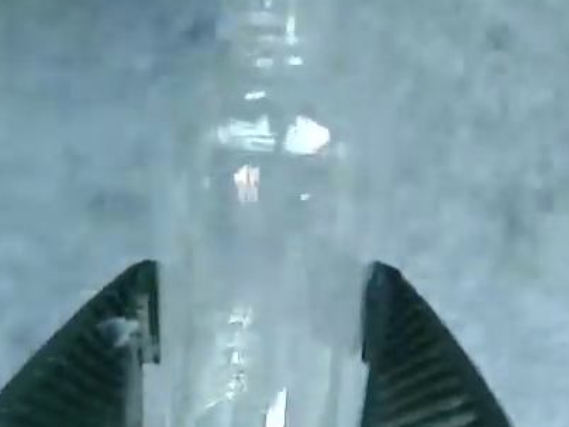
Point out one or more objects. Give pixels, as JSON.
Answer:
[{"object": "clear plastic bottle", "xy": [261, 138]}]

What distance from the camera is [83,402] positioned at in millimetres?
90

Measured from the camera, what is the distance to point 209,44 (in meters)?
0.17

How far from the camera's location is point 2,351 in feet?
0.67

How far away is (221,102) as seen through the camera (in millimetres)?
166

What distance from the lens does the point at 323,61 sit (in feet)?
0.53

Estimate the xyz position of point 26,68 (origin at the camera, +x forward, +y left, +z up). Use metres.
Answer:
(0.168, 0.069, 0.039)

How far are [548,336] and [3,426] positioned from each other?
6.82 inches

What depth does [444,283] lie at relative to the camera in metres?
0.20

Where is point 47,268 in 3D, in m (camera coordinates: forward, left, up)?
(0.193, 0.072, -0.016)

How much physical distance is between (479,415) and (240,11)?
113mm

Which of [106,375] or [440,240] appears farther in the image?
[440,240]

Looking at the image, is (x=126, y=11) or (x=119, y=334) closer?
(x=119, y=334)

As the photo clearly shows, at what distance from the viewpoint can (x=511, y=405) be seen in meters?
0.22

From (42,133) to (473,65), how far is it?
0.12 metres

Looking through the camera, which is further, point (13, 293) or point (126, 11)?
point (13, 293)

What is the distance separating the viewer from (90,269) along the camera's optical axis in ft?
0.64

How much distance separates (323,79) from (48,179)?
0.274 feet
